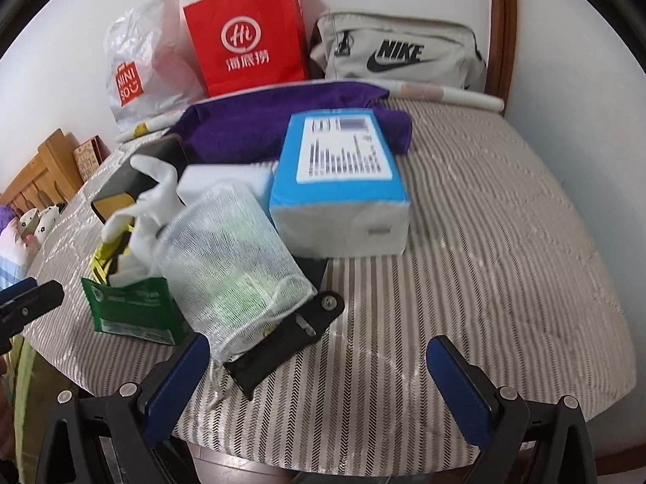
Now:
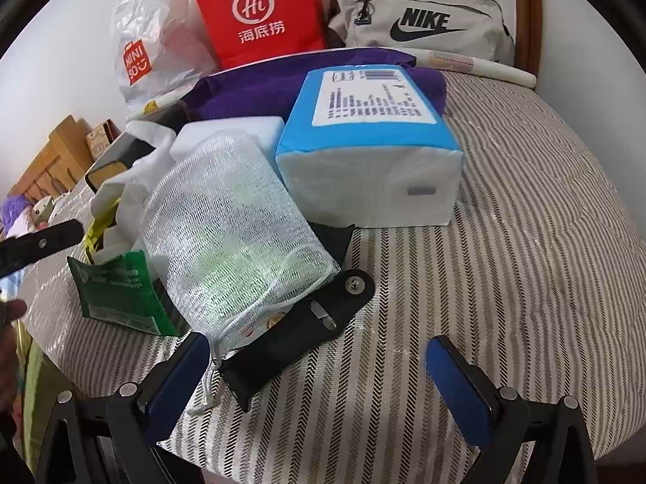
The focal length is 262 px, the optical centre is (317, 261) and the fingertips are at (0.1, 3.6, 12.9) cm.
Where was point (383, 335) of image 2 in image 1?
[351, 339]
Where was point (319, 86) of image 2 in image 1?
[301, 137]
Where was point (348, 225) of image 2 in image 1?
[324, 258]
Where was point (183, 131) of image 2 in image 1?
[186, 173]
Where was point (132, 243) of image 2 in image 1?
[147, 268]
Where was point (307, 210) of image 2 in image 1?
[292, 246]
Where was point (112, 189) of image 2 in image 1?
[122, 219]
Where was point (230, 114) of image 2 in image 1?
[224, 154]
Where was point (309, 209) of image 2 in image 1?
[294, 245]
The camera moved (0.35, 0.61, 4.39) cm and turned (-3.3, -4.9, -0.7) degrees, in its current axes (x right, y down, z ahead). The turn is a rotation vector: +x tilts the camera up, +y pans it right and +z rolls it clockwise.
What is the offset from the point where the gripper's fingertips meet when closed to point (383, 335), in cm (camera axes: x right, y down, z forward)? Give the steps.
Same point in image 1: (351, 339)
Lens distortion: too large to triangulate
Depth ≈ 11.8 cm
Right of the camera ≈ 3.1 cm
Down from the camera ≈ 3.5 cm
Offset = (right, down, depth) − fingertips = (3.1, 3.5, 11.8) − (0.1, 3.6, 12.9) = (3.0, -0.1, -1.1) cm
Is that point where the fingertips would close? maybe
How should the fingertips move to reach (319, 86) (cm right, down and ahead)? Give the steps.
Same point in image 1: (301, 137)
Lens distortion: too large to triangulate
Depth ≈ 15.7 cm
Right of the camera ≈ 0.2 cm
Down from the camera ≈ -12.6 cm
Offset = (right, down, depth) − fingertips = (0.2, -12.6, 15.7) − (0.1, 3.6, 12.9) = (0.1, -16.2, 2.8) cm
Is that point where the fingertips would close? no
